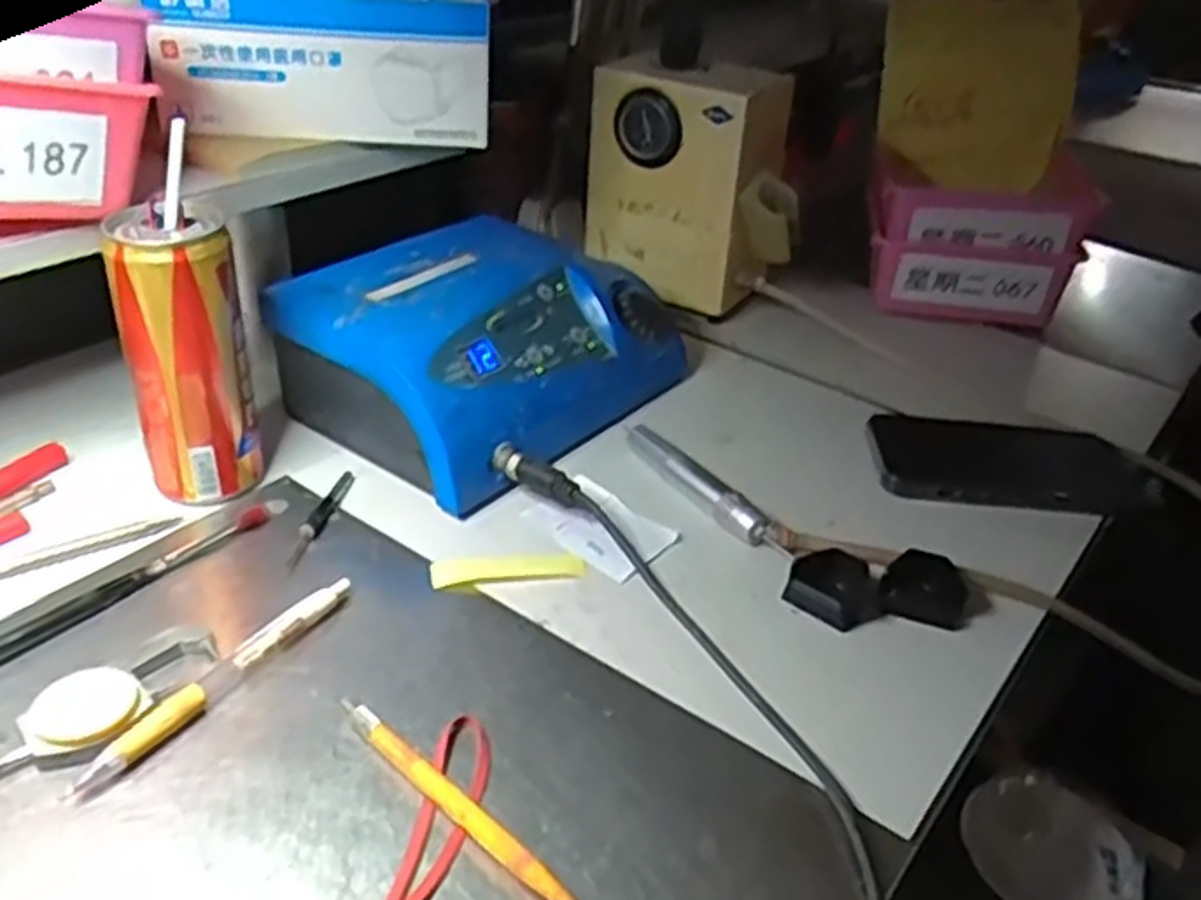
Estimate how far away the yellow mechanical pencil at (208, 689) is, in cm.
40.2
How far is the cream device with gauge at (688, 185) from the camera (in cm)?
72.2
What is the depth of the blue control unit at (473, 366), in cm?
59.8
